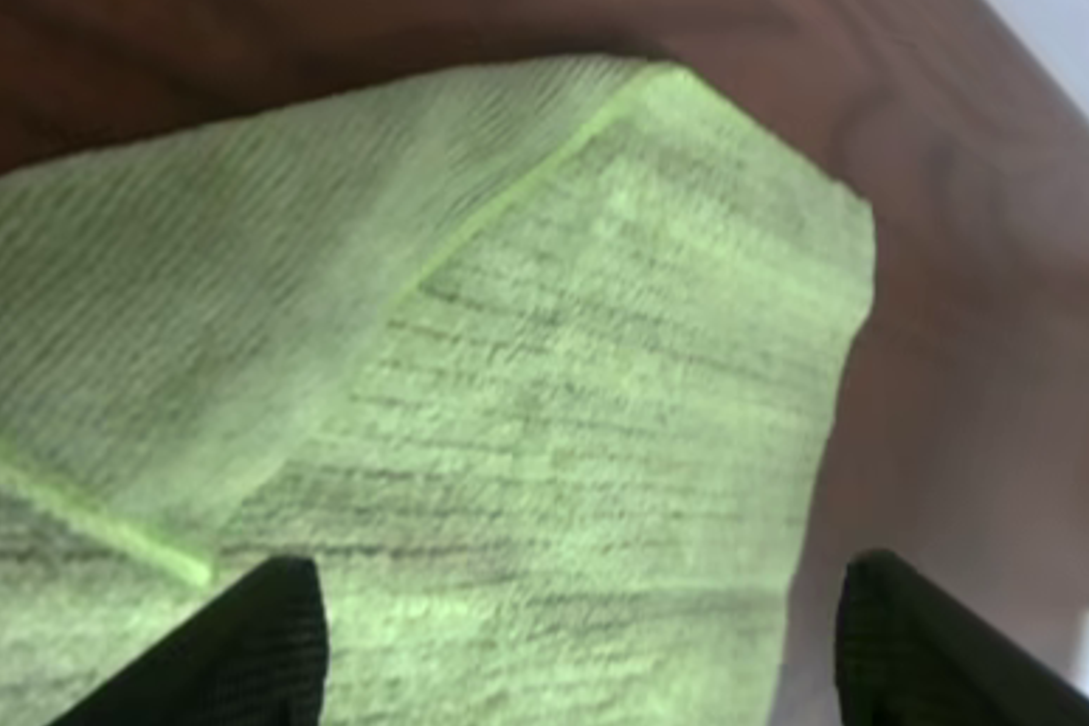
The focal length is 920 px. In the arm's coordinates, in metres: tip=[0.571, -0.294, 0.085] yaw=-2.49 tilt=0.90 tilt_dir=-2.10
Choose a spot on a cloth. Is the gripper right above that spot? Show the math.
Cloth: at (409, 330)
Spot straight below the gripper: (158, 418)
Gap right in the picture ≈ 0.053 m
Gap up in the picture ≈ 0.007 m
Picture right, in the arm's axes = (cos(yaw), sin(yaw)) = (cos(-2.49), sin(-2.49)) = (-0.795, -0.606)
Picture up, in the arm's axes = (-sin(yaw), cos(yaw)) = (0.606, -0.795)
Move = gap right · picture right + gap up · picture up = 0.053 · (-0.795, -0.606) + 0.007 · (0.606, -0.795) = (-0.038, -0.038) m
Target = tip + move = (0.571, -0.294) + (-0.038, -0.038) = (0.533, -0.332) m
Distance to move = √((-0.038)² + (-0.038)²) = 0.054 m
Lined up (within 0.02 m)? 0.054 ≥ 0.02, so no
